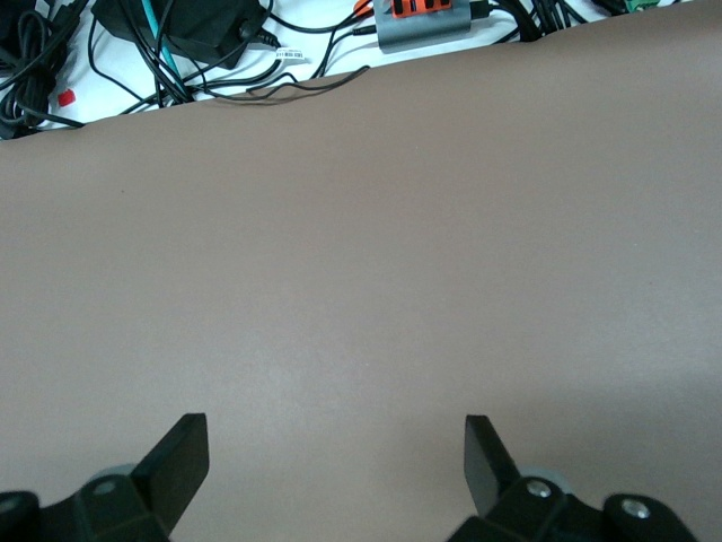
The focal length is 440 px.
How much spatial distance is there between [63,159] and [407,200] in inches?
14.84

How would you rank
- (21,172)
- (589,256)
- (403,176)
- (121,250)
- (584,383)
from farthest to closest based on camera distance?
(21,172) → (121,250) → (403,176) → (589,256) → (584,383)

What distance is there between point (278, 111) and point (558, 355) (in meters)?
0.346

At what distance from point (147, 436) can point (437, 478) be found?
0.251m

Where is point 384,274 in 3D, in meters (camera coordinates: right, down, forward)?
(0.017, -0.001, 0.382)

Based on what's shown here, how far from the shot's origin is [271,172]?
1.396 feet

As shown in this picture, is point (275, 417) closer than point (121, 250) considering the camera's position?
Yes

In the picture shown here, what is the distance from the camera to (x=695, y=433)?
1.031 feet

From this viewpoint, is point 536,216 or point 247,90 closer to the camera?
point 536,216

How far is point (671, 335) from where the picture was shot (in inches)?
13.09

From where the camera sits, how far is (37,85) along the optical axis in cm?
48.0

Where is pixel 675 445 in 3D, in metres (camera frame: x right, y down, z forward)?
(0.226, 0.123, 0.314)

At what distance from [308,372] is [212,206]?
189 mm

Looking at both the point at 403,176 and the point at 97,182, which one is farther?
the point at 97,182

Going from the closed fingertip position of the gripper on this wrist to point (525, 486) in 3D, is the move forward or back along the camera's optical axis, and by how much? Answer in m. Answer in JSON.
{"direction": "back", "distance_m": 0.059}

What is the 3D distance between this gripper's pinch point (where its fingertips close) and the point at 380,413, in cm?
19.7

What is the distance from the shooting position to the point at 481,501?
128 millimetres

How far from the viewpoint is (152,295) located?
41.4cm

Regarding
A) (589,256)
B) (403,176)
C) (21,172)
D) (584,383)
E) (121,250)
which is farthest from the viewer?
(21,172)

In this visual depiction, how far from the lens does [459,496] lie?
32.8cm

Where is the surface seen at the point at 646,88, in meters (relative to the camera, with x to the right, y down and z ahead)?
(0.251, -0.166, 0.385)

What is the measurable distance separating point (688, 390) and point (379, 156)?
313 millimetres

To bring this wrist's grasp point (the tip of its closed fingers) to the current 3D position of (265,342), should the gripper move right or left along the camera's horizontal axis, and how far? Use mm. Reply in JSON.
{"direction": "left", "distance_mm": 76}

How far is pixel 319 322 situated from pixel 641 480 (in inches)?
10.63

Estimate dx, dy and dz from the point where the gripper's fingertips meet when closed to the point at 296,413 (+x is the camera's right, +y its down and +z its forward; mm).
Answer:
(-47, 53, 200)

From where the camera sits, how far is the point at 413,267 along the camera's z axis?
1.244 feet

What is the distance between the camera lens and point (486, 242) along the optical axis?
0.374 m
